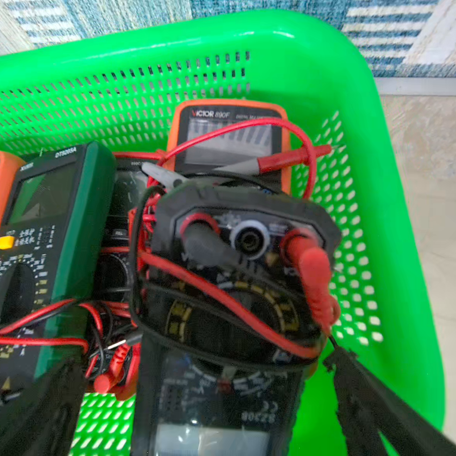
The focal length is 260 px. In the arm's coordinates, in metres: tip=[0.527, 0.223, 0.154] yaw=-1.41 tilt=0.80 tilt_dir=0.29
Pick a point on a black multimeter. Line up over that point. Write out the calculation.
Black multimeter: at (218, 326)
Where the gripper would land: (207, 370)
Error right in the picture ≈ 0.004 m
Error up in the picture ≈ 0.014 m
Picture right, in the arm's axes = (cos(yaw), sin(yaw)) = (cos(-1.41), sin(-1.41)) = (0.160, -0.987)
Picture up, in the arm's axes = (-sin(yaw), cos(yaw)) = (0.987, 0.160)
Move = error right × picture right + error up × picture up = 0.004 × (0.160, -0.987) + 0.014 × (0.987, 0.160) = (0.014, -0.002) m
New position = tip + move = (0.527, 0.223) + (0.014, -0.002) = (0.541, 0.221) m
Length of the move = √(0.014² + (-0.002)²) = 0.014 m
Lined up already (within 0.02 m)? 0.014 < 0.02, so yes
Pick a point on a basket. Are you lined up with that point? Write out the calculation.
Basket: at (395, 194)
Where the gripper would land: (207, 370)
Error right in the picture ≈ 0.092 m
Error up in the picture ≈ 0.074 m
Picture right, in the arm's axes = (cos(yaw), sin(yaw)) = (cos(-1.41), sin(-1.41)) = (0.160, -0.987)
Picture up, in the arm's axes = (-sin(yaw), cos(yaw)) = (0.987, 0.160)
Move = error right × picture right + error up × picture up = 0.092 × (0.160, -0.987) + 0.074 × (0.987, 0.160) = (0.088, -0.079) m
New position = tip + move = (0.527, 0.223) + (0.088, -0.079) = (0.615, 0.144) m
Length of the move = √(0.088² + (-0.079)²) = 0.118 m
Lined up (within 0.02 m)? 0.118 ≥ 0.02, so no
